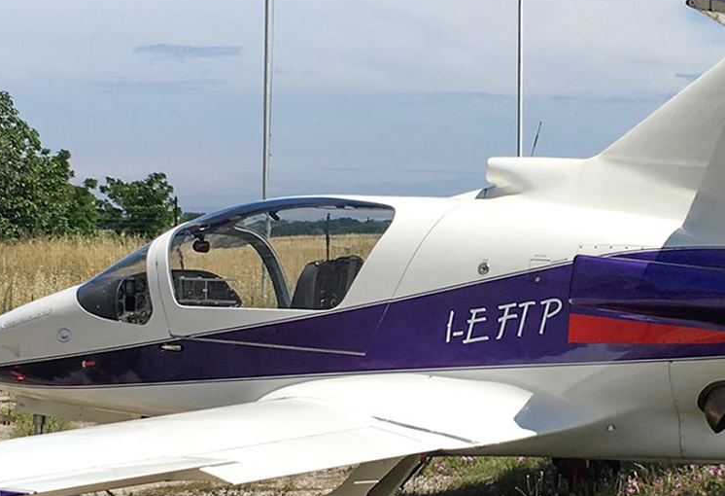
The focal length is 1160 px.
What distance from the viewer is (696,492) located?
27.4 feet

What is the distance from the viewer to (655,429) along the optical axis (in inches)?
275

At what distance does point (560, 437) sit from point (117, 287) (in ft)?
12.0

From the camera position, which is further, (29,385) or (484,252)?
(29,385)

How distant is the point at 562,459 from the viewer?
8.66m

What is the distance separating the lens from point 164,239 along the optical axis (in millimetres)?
8865

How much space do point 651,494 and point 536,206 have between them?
2434 millimetres

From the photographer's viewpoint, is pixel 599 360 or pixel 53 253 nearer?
pixel 599 360

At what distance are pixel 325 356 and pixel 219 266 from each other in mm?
1224

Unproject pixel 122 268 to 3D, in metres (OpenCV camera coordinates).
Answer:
(-1.83, 0.17, 9.02)

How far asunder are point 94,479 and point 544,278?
314 centimetres

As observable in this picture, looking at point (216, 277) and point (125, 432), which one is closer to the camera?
point (125, 432)

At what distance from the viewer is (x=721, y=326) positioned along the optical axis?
6.59 meters

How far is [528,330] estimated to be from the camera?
7.23 meters

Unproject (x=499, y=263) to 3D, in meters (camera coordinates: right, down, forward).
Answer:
(0.88, 0.10, 7.40)

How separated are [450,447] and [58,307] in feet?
12.6

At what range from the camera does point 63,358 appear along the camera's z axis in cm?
903

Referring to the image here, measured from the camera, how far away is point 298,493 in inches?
385

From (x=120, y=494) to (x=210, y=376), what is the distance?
2.30 metres

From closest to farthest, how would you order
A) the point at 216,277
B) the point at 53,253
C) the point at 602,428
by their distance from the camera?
the point at 602,428 < the point at 216,277 < the point at 53,253

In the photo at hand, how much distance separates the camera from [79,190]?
58297 millimetres

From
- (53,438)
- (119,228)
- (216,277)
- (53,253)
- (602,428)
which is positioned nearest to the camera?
(53,438)

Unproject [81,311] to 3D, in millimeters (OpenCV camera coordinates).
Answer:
(-2140, 491, 8976)
